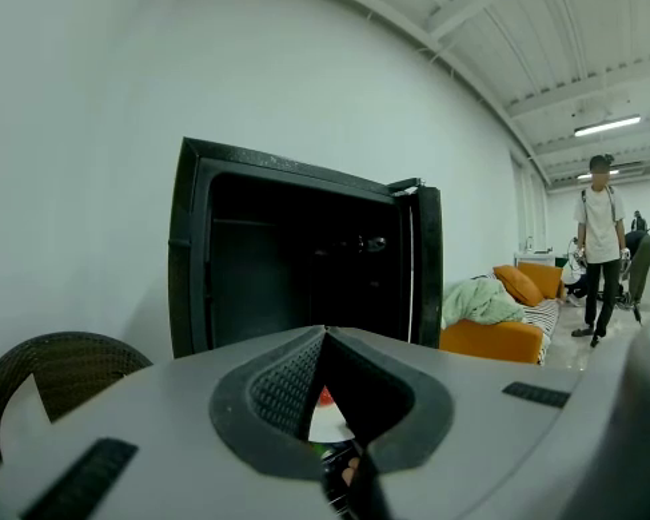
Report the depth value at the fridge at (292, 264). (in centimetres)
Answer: The camera is 57 cm from the fridge at (292, 264).
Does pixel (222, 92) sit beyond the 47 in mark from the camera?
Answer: no
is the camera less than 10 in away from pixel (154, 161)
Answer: no
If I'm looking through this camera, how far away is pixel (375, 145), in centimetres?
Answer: Maybe 96 cm.
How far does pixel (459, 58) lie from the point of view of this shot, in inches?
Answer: About 45 in from the camera.
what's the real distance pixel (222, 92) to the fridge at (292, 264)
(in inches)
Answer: It comes to 30 in.
